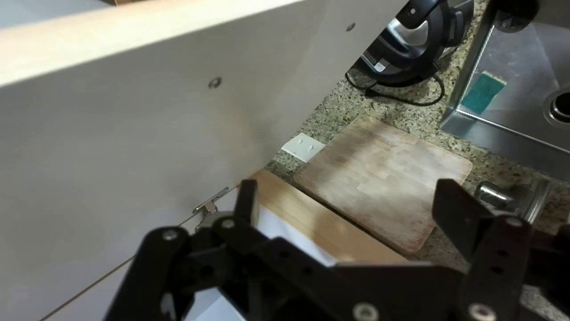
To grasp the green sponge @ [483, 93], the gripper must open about 7cm.
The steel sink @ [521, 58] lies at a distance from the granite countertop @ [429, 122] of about 28cm.
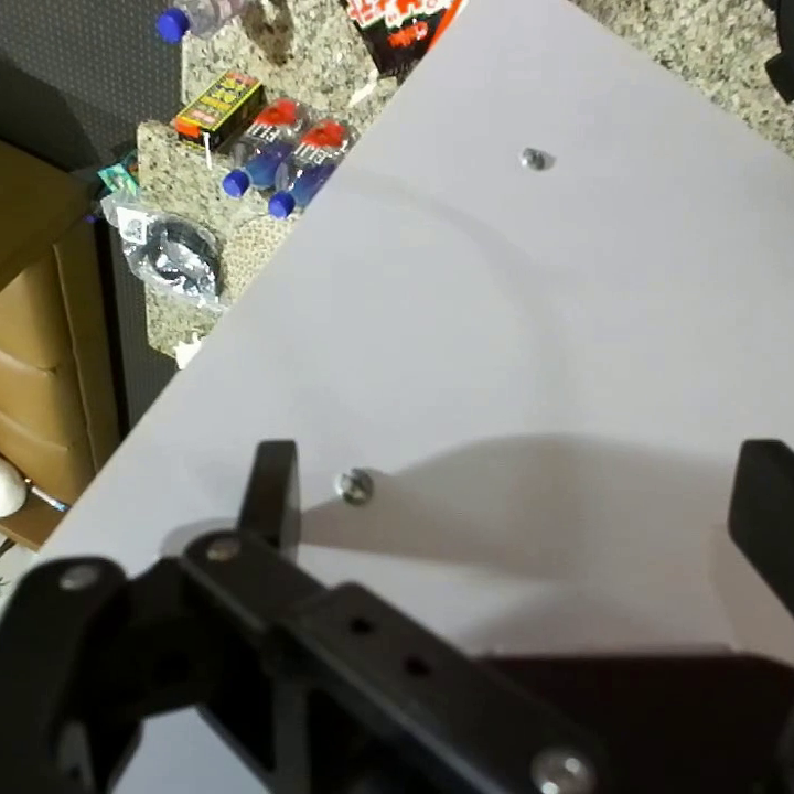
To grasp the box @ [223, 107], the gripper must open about 7cm.
